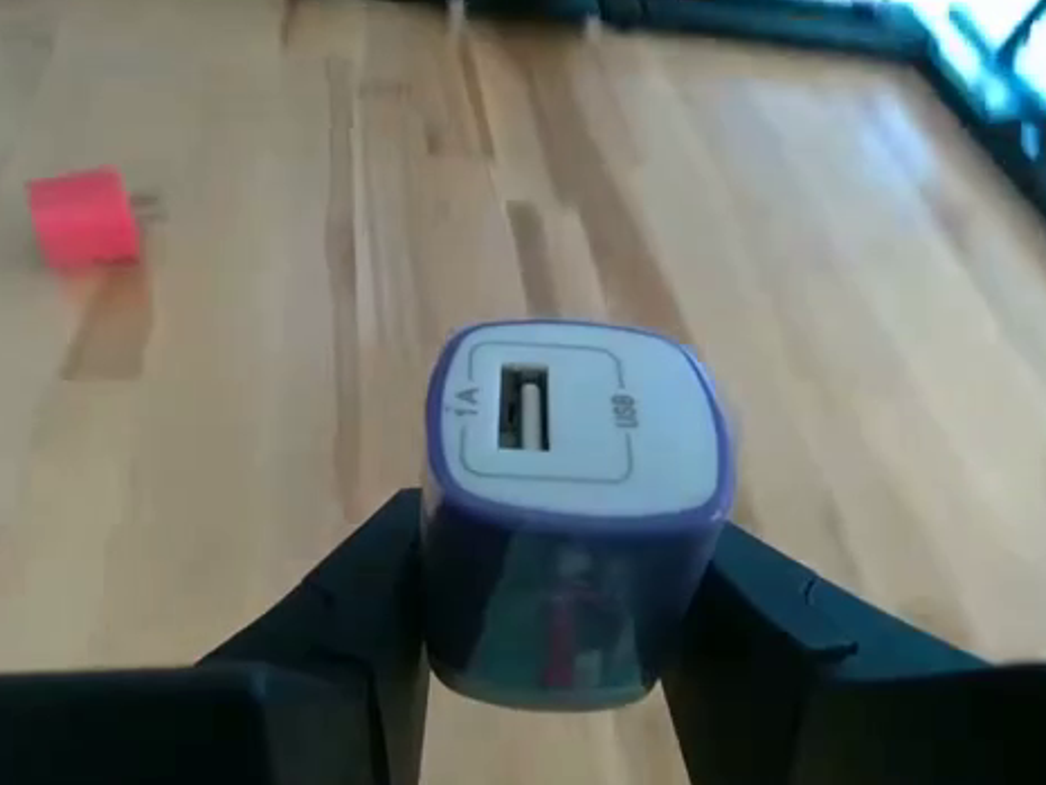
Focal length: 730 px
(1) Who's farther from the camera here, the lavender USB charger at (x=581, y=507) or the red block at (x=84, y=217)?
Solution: The red block.
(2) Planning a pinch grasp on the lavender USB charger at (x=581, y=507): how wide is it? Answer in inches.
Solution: 1.1 in.
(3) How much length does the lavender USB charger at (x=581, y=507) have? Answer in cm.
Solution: 4.2 cm.
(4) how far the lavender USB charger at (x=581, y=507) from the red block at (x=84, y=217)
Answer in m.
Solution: 0.329 m.
